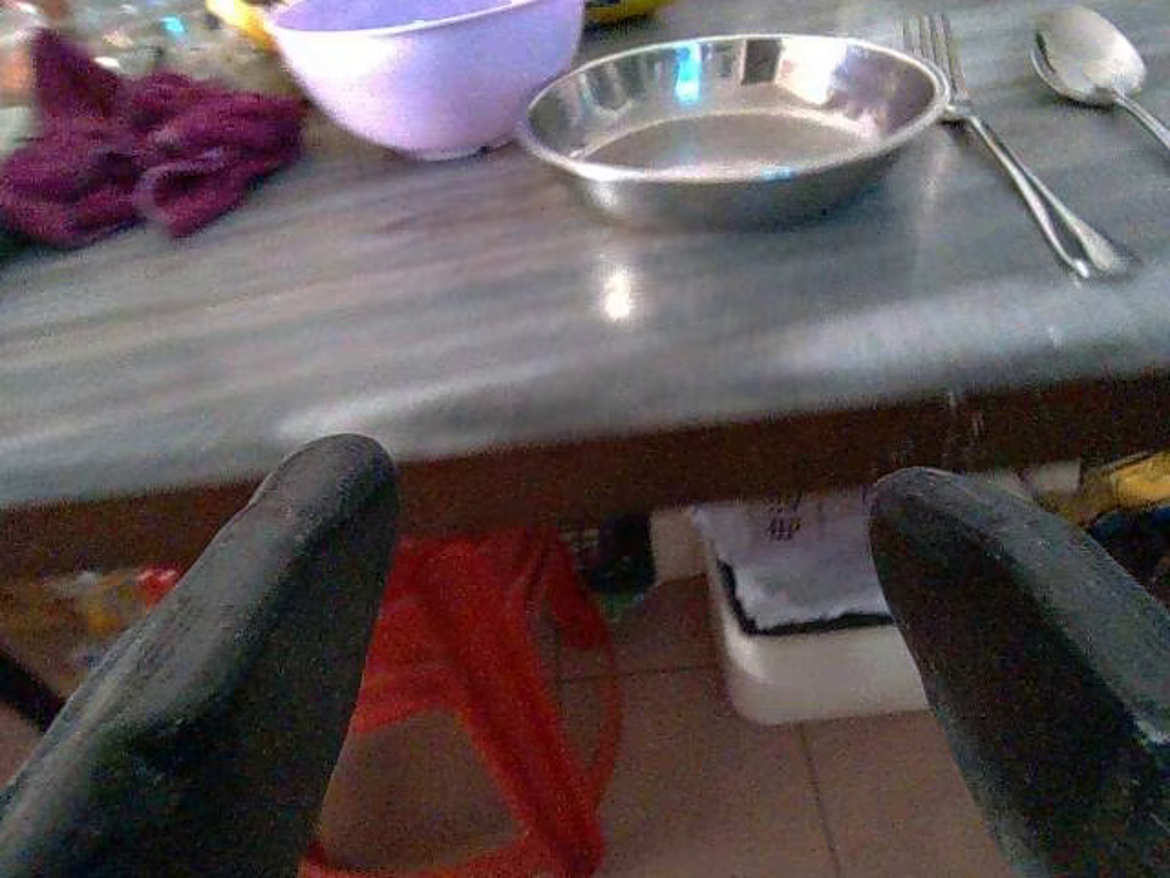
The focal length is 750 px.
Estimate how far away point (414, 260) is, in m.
0.279
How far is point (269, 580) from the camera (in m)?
0.066
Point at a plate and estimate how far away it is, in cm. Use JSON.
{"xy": [741, 125], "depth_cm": 31.3}
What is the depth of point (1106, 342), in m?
0.201
